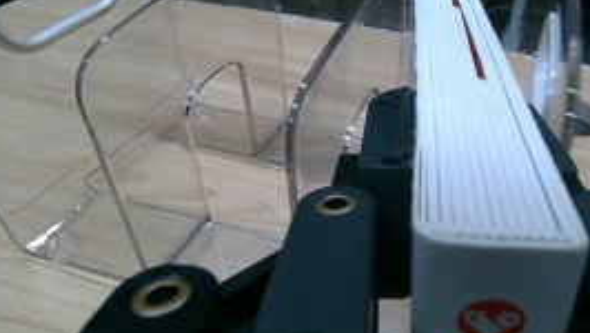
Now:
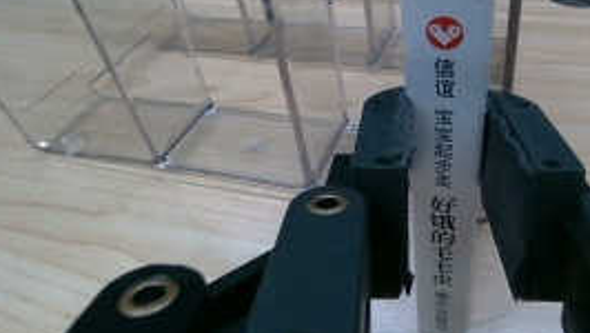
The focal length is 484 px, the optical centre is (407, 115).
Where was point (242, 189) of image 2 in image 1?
hidden
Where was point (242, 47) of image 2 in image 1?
[244, 147]
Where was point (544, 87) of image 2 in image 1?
hidden
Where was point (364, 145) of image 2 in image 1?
on the gripper
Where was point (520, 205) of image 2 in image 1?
on the gripper
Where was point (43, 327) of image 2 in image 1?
out of view
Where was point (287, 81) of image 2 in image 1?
hidden
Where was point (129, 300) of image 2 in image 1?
on the gripper
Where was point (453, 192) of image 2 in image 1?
out of view
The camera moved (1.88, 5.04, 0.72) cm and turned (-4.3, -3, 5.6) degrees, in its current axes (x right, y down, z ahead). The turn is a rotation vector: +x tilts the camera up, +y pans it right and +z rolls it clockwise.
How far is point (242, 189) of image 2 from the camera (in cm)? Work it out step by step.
In image 1: hidden, so can't triangulate
Depth ≈ 22.4 cm
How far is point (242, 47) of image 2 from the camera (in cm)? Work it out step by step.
In image 1: (244, 147)
Lens distortion: small
Without the rotation = (244, 147) rotated by (4.3, 3, -5.6) degrees = (274, 125)
Parallax in y = 125 - 47 = 78 px
Pixels from centre = 125 - 115 = 10 px
Depth = (focal length · move down - pixels from centre · move ahead) / parallax = (484 · 5.04 - 10 · 0.72) / 78 = (2439.36 - 7.2) / 78 = 2432.16 / 78 = 31.2 cm
